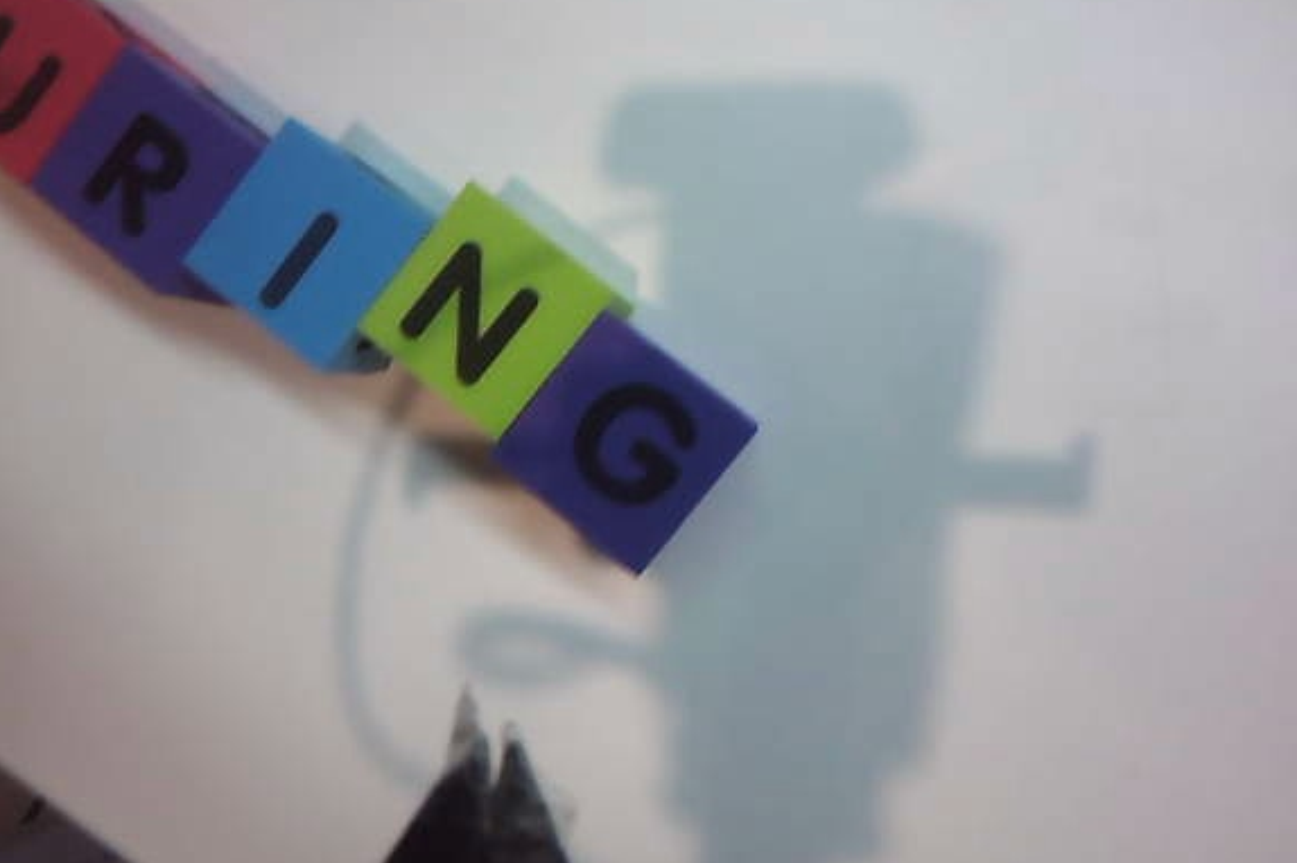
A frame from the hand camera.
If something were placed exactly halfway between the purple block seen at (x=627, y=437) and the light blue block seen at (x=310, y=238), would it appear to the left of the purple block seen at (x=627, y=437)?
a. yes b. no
a.

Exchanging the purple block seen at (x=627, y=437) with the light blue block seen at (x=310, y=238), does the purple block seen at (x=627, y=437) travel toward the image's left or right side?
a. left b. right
a.

